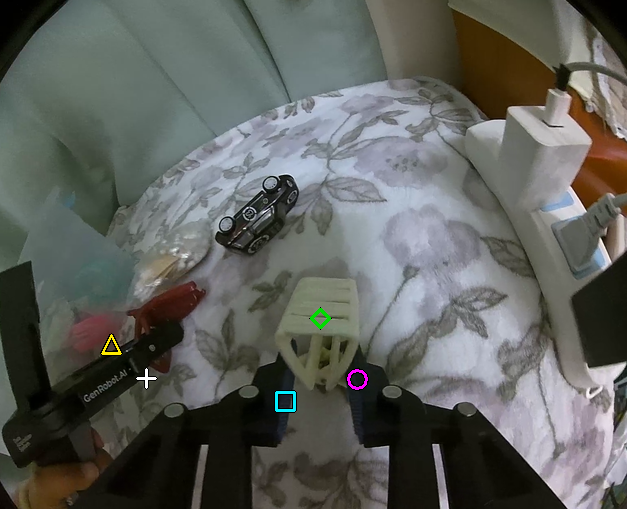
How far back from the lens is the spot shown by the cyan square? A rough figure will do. approx. 8 cm
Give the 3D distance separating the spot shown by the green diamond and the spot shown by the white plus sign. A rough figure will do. approx. 21 cm
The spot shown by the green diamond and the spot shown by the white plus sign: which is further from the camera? the spot shown by the white plus sign
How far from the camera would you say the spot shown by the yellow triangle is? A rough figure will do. approx. 22 cm
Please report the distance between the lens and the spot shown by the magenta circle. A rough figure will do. approx. 8 cm
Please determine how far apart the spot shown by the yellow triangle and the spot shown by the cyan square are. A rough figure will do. approx. 29 cm
